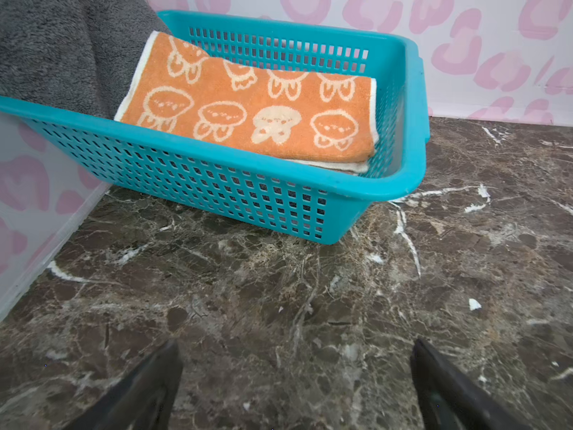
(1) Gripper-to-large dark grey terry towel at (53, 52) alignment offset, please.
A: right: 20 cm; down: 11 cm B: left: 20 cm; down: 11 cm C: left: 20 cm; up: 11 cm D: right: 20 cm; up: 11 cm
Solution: C
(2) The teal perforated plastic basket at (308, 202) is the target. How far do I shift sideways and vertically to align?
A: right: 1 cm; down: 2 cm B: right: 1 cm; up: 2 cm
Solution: B
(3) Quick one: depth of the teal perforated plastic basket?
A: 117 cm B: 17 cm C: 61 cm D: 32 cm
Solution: B
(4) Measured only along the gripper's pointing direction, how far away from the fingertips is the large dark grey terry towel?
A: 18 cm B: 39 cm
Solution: A
